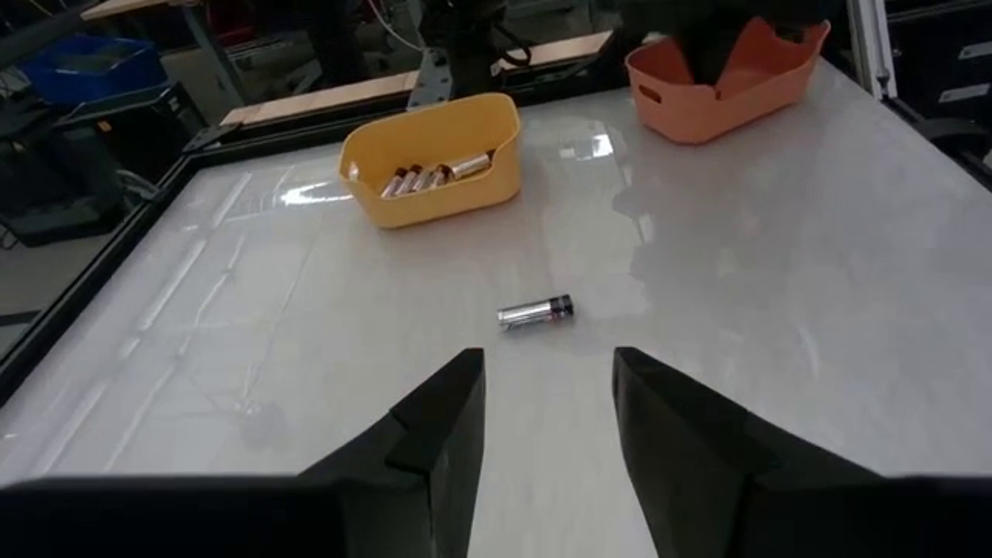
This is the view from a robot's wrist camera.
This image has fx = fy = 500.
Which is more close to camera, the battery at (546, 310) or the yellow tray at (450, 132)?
the battery

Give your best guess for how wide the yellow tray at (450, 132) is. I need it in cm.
roughly 13.9 cm

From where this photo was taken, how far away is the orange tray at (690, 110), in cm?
roughly 40.6 cm

